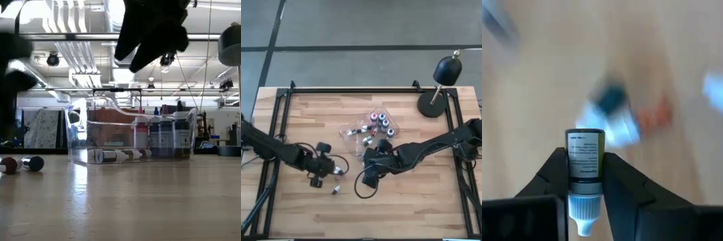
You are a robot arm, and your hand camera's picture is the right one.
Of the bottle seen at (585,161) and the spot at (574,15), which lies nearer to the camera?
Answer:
The bottle seen at (585,161)
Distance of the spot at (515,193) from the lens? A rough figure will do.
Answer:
16 centimeters
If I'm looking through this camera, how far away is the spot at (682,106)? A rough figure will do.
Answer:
16 centimeters
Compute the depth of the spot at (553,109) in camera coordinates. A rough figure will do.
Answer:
17 centimeters
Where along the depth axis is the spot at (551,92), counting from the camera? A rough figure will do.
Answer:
17 centimeters
